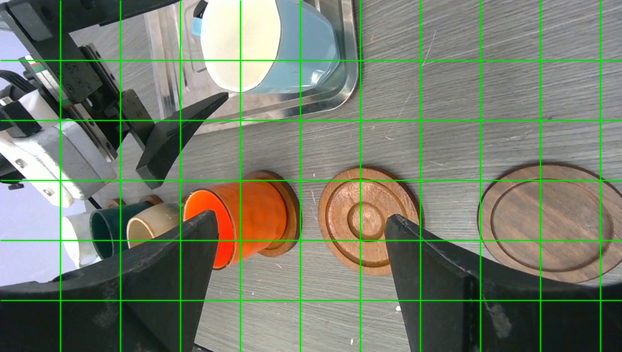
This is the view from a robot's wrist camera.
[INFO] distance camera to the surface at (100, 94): 26.3 centimetres
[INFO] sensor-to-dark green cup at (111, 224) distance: 49.4 centimetres
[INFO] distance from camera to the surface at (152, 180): 24.4 centimetres
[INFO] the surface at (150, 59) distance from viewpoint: 50.8 centimetres
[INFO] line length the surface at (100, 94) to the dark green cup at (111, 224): 30.2 centimetres
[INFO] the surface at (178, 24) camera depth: 45.2 centimetres
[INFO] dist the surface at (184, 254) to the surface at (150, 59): 50.2 centimetres
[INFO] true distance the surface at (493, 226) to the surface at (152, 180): 27.0 centimetres
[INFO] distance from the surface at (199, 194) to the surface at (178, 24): 27.6 centimetres
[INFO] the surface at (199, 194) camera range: 33.2 centimetres
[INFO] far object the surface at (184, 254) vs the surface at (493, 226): the surface at (493, 226)
